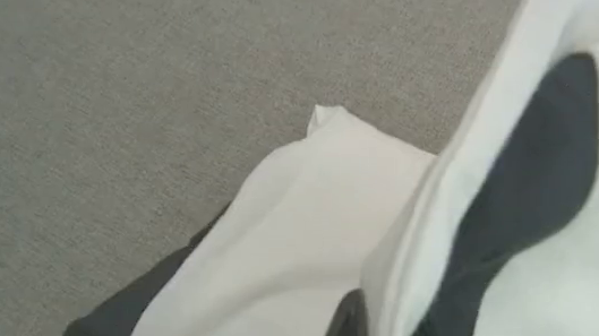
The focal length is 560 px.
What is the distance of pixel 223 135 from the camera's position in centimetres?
26.9

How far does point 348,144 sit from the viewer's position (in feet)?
0.809

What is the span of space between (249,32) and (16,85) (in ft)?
0.388

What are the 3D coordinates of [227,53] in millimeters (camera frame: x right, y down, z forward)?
(-36, -57, 301)

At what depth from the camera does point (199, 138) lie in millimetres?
270

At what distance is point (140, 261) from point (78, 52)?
0.130 m

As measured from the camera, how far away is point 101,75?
298 mm

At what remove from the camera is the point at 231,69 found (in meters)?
0.294

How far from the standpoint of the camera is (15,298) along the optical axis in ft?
0.766

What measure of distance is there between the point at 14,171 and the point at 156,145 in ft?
0.212

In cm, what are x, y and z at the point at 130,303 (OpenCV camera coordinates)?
(-6.7, 5.4, 22.4)

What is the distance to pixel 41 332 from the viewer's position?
22.4 cm

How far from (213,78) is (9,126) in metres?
0.098

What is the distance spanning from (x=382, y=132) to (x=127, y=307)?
0.130m

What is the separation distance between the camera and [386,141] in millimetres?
247

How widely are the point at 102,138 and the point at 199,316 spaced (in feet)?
0.360

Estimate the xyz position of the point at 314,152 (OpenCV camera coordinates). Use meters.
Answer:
(0.007, -0.006, 0.247)

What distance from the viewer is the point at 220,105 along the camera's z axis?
28.1 centimetres
